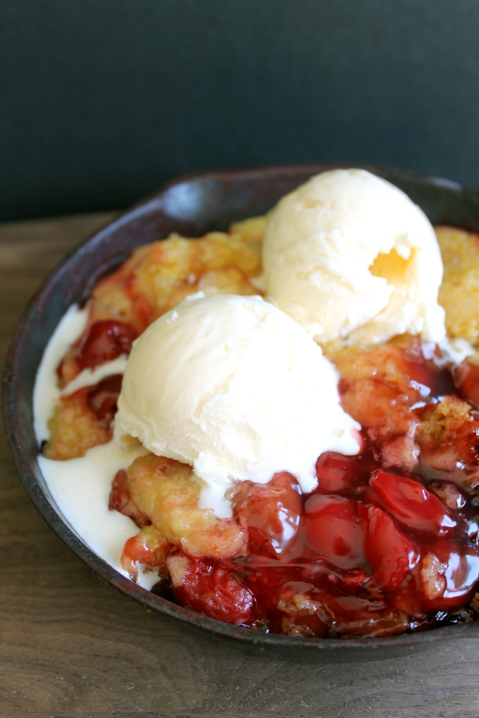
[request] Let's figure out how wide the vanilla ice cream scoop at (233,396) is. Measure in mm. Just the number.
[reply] 55
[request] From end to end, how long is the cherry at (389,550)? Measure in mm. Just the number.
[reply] 20
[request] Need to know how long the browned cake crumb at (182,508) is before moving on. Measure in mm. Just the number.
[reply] 34
